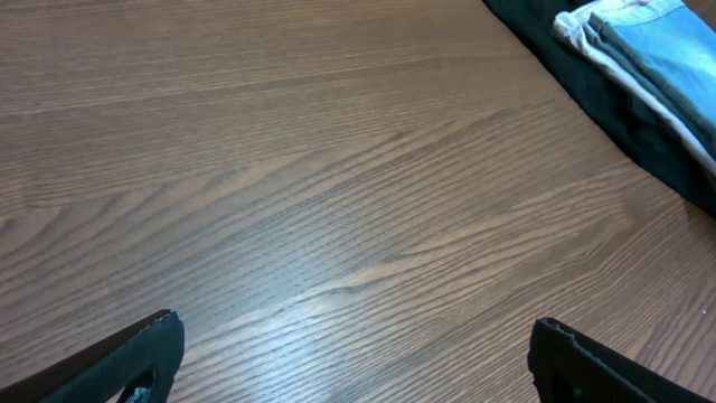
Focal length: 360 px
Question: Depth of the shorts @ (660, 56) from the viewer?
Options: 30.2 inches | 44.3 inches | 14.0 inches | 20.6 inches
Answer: 20.6 inches

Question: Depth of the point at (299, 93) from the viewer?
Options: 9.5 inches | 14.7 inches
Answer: 14.7 inches

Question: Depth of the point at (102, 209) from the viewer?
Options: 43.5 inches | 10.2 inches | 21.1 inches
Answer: 10.2 inches

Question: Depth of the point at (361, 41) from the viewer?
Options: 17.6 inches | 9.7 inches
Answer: 17.6 inches

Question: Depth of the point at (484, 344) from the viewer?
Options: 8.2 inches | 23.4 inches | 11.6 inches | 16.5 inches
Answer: 11.6 inches

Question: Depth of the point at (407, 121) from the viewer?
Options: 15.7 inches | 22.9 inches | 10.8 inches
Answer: 15.7 inches

